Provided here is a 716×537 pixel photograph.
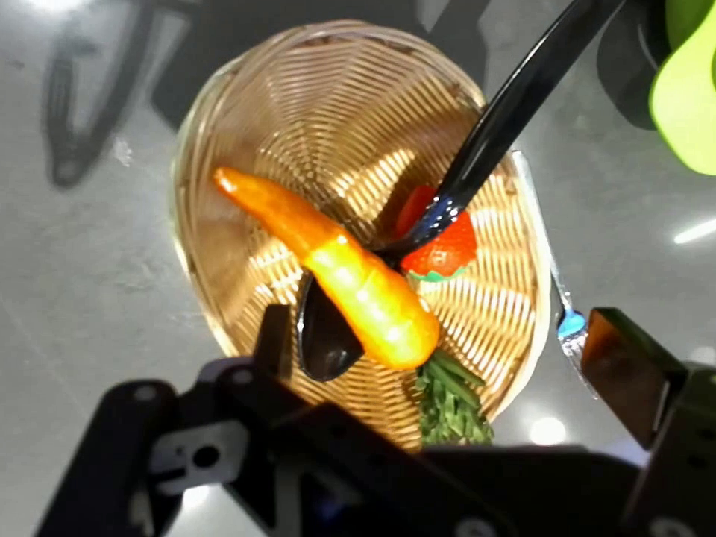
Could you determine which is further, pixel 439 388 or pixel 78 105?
pixel 78 105

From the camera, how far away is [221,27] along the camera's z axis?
32.6 cm

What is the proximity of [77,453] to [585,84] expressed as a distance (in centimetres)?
38.5

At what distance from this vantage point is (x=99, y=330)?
1.196 feet

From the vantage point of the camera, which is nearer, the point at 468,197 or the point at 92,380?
the point at 468,197

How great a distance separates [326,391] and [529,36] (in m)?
0.266

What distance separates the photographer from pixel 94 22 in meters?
0.313

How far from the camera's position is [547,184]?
1.297 feet

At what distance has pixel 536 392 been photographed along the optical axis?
451 millimetres

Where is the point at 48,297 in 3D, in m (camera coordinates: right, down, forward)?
(-0.203, 0.019, 0.352)

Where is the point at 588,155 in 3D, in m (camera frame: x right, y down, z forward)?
(0.163, -0.080, 0.395)

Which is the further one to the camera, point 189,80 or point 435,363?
point 189,80

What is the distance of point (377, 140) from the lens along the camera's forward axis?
28.6 cm

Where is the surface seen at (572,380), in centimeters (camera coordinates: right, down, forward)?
(17.5, 9.2, 45.3)

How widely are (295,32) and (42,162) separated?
0.202 metres

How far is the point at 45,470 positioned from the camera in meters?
0.388

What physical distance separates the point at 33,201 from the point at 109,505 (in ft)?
1.029

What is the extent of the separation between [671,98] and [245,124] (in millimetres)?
235

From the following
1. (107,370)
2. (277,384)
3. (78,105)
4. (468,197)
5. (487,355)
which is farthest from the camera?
(107,370)

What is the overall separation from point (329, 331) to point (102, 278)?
19.4cm

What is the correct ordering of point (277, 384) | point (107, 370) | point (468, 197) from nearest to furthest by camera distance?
point (277, 384) → point (468, 197) → point (107, 370)

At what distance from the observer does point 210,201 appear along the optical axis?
0.232 meters

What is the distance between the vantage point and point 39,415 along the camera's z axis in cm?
37.5
